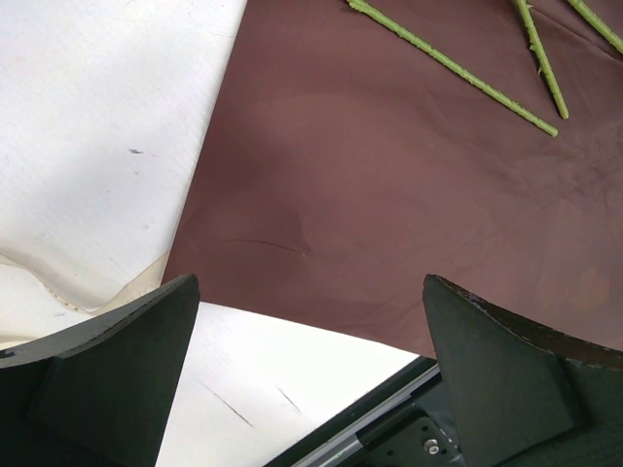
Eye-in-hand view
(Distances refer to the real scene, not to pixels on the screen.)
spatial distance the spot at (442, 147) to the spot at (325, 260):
11.9cm
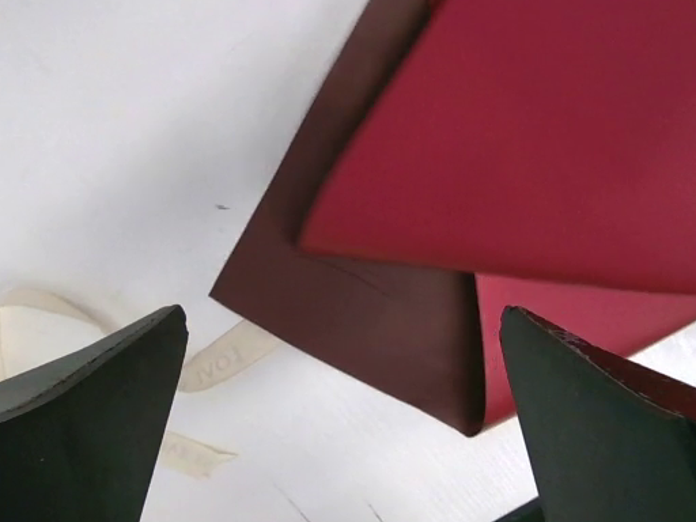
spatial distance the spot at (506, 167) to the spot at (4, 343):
31.3cm
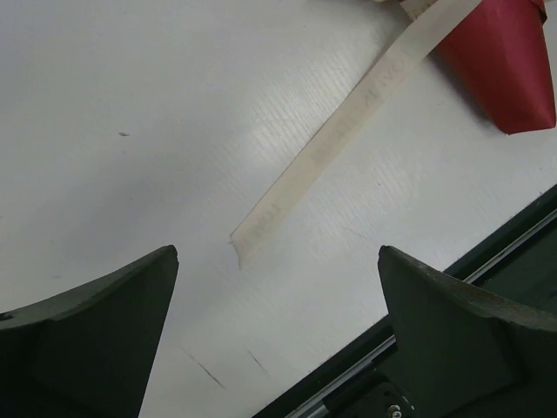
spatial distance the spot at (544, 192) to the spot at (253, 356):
31.8cm
